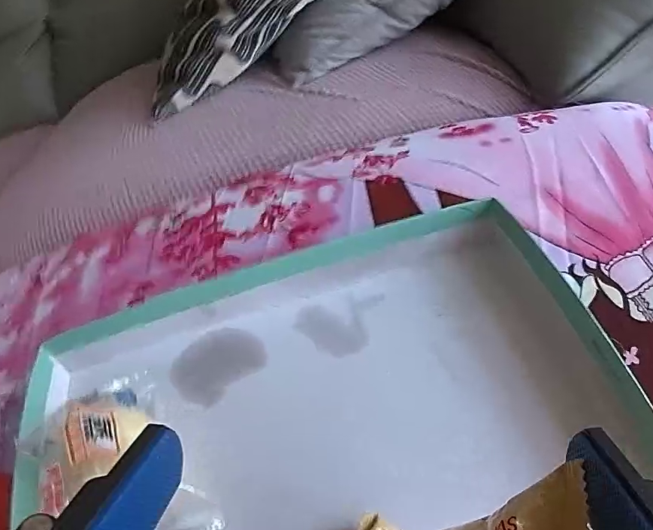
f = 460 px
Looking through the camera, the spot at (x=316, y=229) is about thirty centimetres away.
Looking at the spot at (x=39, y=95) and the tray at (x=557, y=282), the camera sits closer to the tray at (x=557, y=282).
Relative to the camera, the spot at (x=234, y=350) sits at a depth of twenty-five centimetres.
